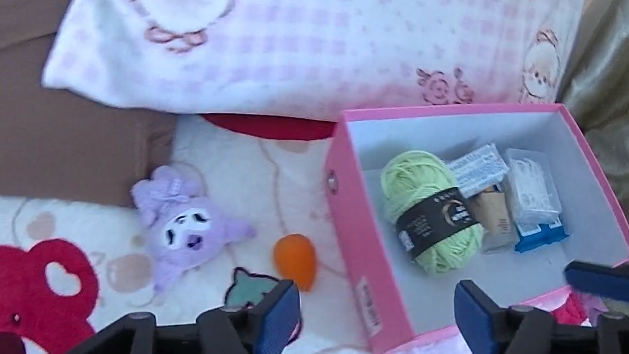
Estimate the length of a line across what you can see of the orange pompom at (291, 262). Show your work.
Actual size ≈ 3.9 cm
Edges: (274, 262), (316, 262)
Size in pixels = 316 - 274 = 42 px
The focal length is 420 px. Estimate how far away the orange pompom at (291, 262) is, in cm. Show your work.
Distance from the camera = focal length * actual size / size in pixels = 420 * 3.9 / 42 = 39.0 cm
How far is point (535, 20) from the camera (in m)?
0.501
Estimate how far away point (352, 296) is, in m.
0.401
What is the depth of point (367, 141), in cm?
42.2
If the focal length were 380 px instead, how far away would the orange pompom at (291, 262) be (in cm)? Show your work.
Distance from the camera = focal length * actual size / size in pixels = 380 * 3.9 / 42 = 35.3 cm
